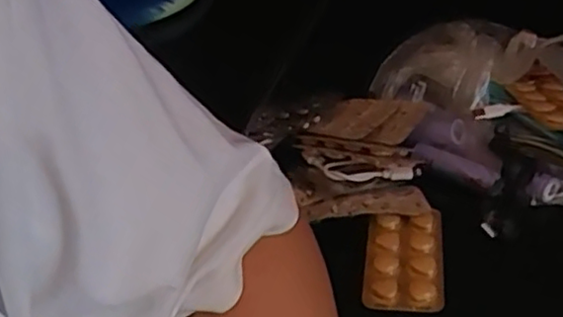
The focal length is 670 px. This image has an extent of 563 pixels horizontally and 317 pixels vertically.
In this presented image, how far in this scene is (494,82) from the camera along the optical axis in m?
0.51

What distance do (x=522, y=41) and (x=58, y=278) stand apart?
330 millimetres

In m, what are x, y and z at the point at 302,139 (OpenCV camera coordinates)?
(0.017, -0.015, 0.518)

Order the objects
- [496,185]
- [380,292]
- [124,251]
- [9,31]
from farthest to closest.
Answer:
[496,185]
[380,292]
[124,251]
[9,31]

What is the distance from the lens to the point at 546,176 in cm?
43.8

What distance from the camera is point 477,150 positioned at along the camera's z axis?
0.46 m

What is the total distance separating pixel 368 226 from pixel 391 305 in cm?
6.5

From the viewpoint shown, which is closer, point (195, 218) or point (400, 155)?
point (195, 218)

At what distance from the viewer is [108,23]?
265 mm

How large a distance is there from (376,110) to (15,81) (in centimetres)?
32.2

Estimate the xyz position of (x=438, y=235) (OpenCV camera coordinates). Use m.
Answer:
(0.099, 0.049, 0.420)

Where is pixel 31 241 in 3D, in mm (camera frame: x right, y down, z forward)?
(-98, 32, 260)

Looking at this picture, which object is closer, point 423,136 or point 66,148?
point 66,148

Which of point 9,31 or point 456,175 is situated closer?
point 9,31

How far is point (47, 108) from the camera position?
24.4 cm

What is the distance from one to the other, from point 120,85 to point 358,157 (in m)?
0.23

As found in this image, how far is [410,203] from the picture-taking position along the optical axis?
0.44m

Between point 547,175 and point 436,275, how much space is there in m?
0.11

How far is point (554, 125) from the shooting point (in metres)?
0.44

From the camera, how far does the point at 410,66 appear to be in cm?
52.0

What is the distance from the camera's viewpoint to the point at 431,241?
41.7 cm

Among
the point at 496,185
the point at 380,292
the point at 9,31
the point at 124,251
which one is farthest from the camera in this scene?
the point at 496,185

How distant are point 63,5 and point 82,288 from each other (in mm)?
113
